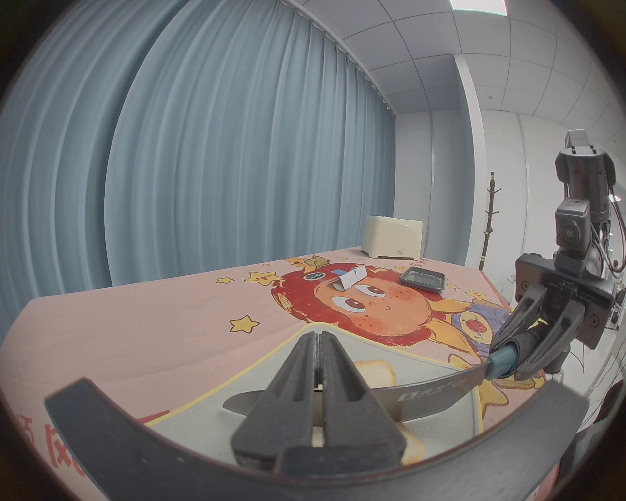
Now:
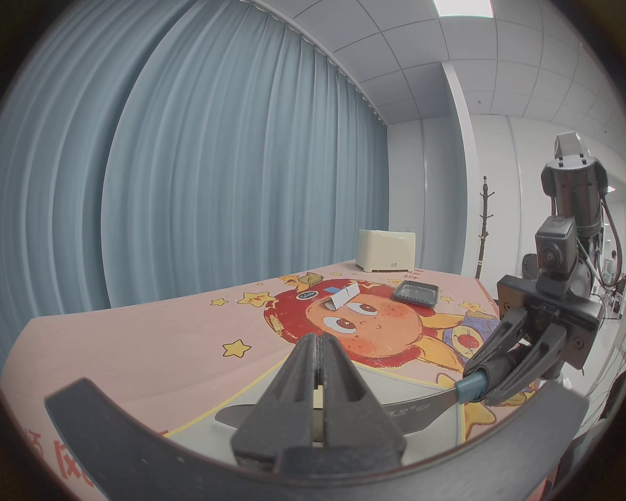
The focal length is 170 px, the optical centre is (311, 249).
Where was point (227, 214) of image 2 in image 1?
[233, 197]
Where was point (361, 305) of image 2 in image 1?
[369, 287]
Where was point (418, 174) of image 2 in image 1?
[425, 166]
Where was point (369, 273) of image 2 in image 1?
[375, 259]
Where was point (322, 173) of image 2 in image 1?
[329, 159]
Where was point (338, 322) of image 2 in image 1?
[347, 302]
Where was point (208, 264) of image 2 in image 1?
[212, 247]
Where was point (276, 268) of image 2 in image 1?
[280, 252]
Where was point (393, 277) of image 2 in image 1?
[399, 263]
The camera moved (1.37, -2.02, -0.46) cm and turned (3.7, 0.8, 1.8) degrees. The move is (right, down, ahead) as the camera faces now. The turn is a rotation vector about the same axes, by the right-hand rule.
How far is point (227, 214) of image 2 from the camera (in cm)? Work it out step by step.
Same point in image 1: (233, 197)
Lens distortion: too large to triangulate
Depth ~ 84.0 cm
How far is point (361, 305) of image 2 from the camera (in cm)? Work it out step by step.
Same point in image 1: (369, 287)
Lens distortion: small
With the camera's turn undone = (369, 287) rotated by (-3.7, -0.8, -1.8) degrees = (369, 297)
Disparity in x = 369 - 361 = 8 px, too small to triangulate
Depth ~ 34.1 cm
